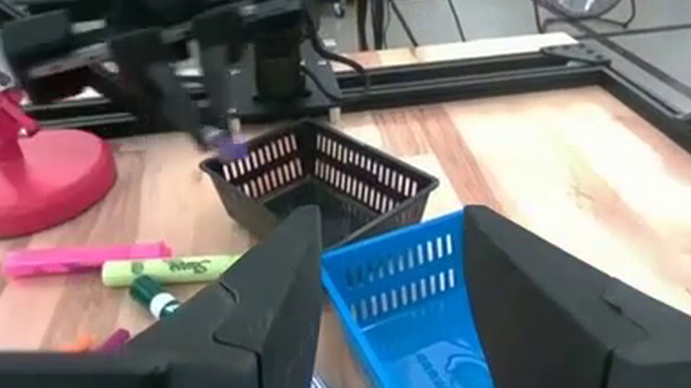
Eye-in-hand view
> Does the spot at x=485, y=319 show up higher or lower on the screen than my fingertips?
The spot at x=485, y=319 is lower in the picture.
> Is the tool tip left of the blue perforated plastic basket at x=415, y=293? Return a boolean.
True
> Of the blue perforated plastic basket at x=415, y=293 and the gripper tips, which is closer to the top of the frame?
The gripper tips are closer to the top edge than the blue perforated plastic basket at x=415, y=293.
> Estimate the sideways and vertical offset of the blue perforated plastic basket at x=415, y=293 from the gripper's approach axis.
Go 1.5in right and 7.0in down.
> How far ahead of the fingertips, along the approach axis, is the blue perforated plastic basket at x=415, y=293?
Estimated 8.6in.
